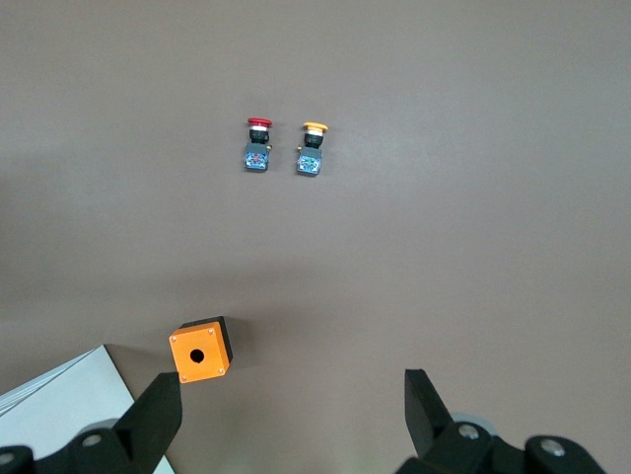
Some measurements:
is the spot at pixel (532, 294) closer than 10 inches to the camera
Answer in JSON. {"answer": false}
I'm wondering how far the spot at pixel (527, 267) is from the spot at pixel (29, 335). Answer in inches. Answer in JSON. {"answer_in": 33.5}
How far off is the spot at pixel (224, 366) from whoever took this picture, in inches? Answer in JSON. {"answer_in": 23.2}
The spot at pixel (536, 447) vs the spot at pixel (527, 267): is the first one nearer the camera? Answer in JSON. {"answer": true}
